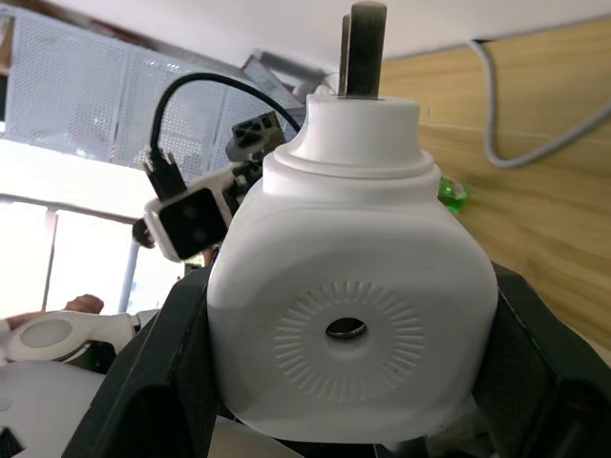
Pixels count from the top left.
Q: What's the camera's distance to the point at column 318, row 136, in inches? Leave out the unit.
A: 3
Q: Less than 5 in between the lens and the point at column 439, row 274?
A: Yes
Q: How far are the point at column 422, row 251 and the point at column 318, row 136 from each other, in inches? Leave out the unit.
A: 1
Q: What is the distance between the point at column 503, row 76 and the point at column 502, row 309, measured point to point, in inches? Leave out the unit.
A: 17
